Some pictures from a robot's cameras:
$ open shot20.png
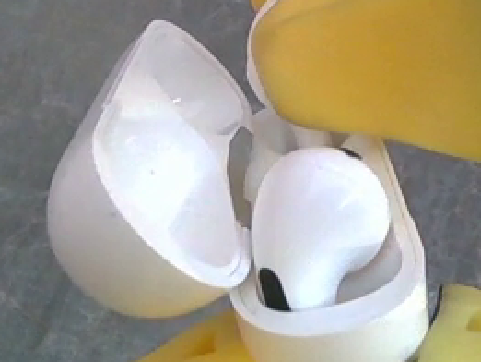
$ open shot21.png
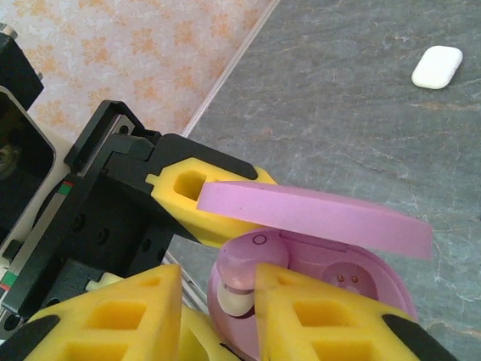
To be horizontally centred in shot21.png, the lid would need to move left.
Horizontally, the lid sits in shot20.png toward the left.
